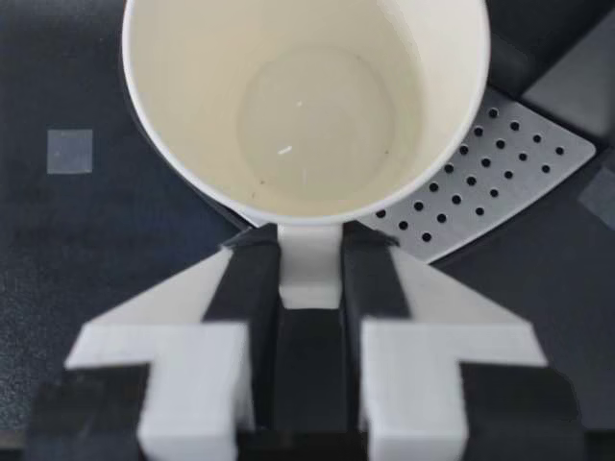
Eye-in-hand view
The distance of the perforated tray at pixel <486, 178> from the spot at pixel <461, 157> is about 1.2 centimeters.
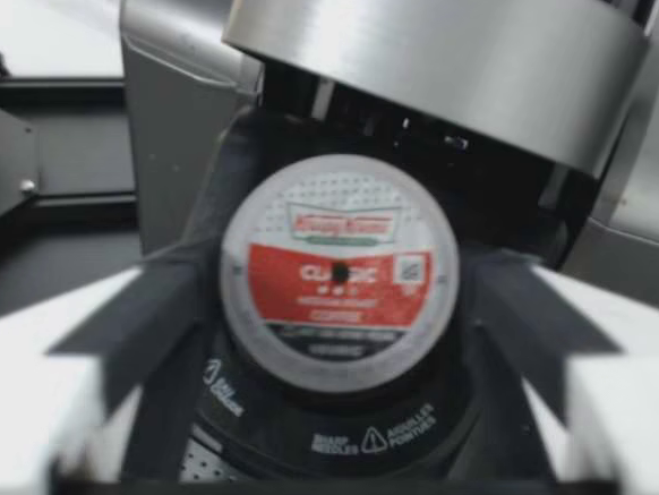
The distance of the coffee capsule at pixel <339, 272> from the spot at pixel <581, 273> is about 15.1 centimeters.
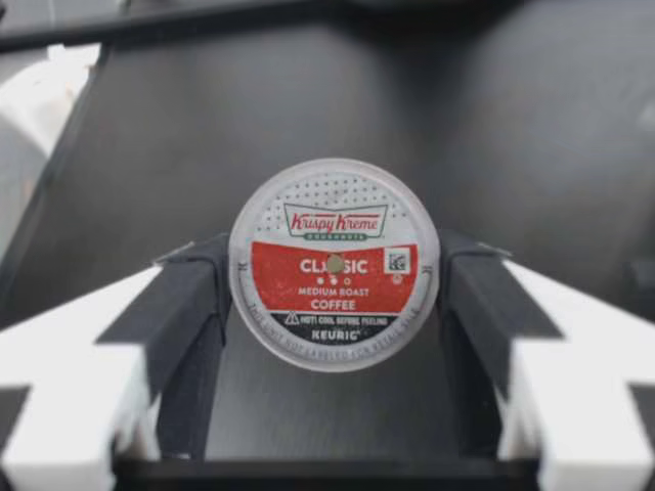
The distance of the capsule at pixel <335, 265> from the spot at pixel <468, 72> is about 44.2 centimeters.
